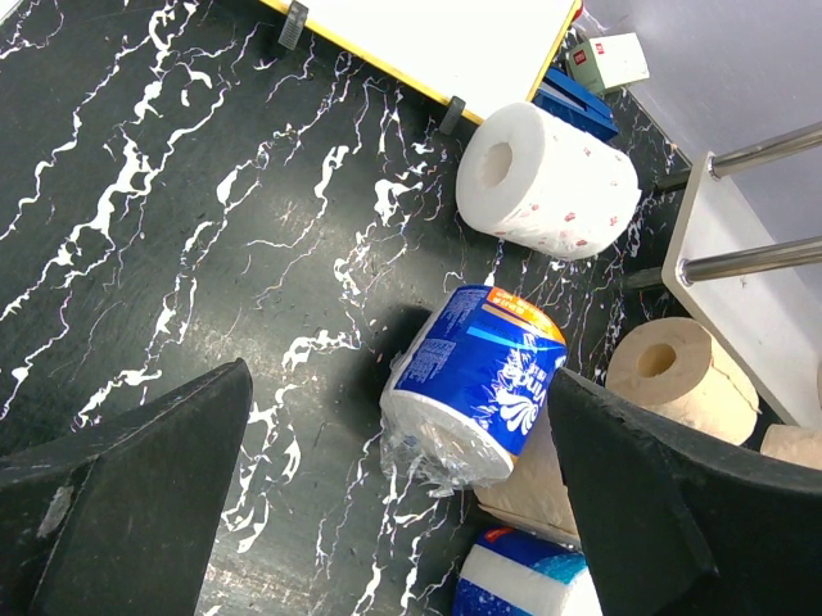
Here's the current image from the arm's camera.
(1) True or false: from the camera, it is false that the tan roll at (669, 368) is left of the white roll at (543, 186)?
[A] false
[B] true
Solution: B
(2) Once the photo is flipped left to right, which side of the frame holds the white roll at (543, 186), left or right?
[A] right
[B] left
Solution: B
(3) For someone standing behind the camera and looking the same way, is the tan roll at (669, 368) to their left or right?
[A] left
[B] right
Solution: B
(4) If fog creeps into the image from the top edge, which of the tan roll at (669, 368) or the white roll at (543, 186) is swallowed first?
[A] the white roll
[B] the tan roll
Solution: A
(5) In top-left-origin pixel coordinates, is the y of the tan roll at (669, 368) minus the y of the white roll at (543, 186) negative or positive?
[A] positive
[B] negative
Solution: A
